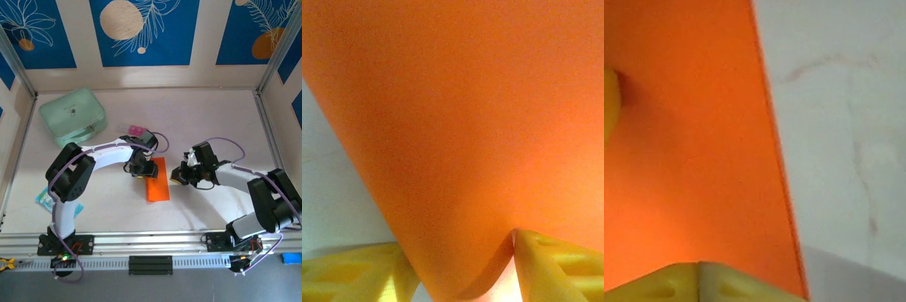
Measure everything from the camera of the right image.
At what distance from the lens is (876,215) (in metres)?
0.109

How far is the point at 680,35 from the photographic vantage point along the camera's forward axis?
127mm

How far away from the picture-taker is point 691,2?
120mm

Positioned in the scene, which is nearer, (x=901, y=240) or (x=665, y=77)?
(x=901, y=240)

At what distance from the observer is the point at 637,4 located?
0.435ft

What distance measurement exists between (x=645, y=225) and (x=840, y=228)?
0.079 metres

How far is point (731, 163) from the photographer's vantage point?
13.3cm

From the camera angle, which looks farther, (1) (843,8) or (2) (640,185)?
(2) (640,185)

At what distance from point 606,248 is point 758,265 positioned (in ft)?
0.256

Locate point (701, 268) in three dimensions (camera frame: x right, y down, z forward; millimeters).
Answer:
(-9, 20, 89)

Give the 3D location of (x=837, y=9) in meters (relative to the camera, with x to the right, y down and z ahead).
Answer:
(0.015, -0.026, 0.095)

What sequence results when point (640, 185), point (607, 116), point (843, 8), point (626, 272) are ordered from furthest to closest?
point (626, 272) > point (640, 185) > point (607, 116) > point (843, 8)

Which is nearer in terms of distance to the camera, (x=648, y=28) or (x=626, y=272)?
(x=648, y=28)

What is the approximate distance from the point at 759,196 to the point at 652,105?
0.042 meters

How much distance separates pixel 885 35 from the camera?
9.1cm

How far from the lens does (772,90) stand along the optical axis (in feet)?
0.374

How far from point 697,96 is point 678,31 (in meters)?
0.017

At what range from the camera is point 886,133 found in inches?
3.90

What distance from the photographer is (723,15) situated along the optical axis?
0.114 meters

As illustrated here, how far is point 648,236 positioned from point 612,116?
4.7 cm

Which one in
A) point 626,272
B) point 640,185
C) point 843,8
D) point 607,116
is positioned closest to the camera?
point 843,8

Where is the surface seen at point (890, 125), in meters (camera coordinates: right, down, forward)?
(0.024, -0.005, 0.098)

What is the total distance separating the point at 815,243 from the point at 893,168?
0.031 m
